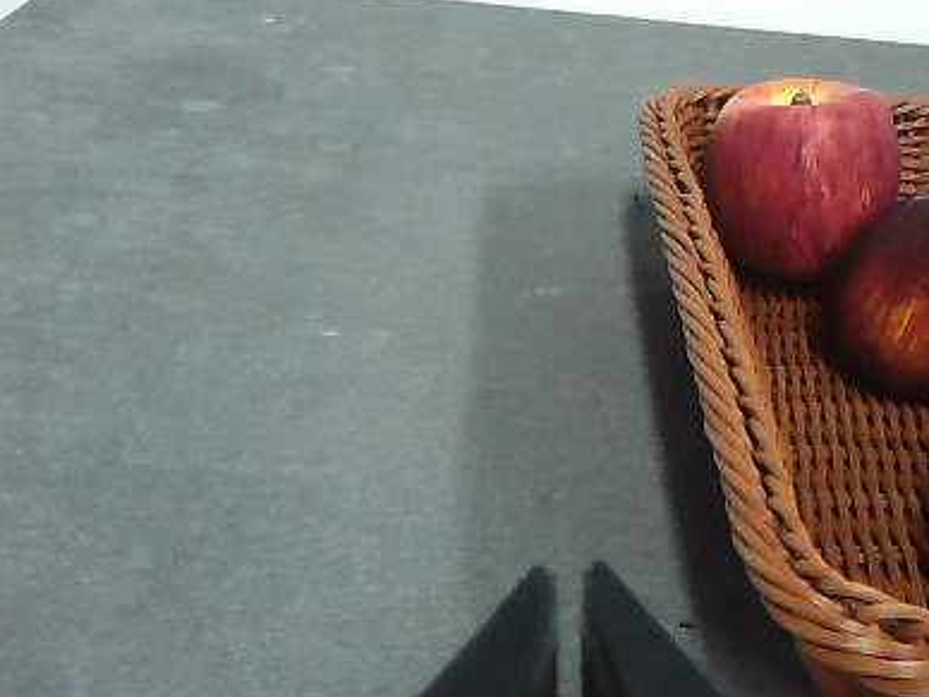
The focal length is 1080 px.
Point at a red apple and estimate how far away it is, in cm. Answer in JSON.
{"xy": [800, 166], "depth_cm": 36.5}
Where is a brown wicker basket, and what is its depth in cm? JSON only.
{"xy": [827, 465], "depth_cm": 32.0}
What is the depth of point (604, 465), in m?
0.325
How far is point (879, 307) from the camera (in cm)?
33.2
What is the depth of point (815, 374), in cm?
35.9
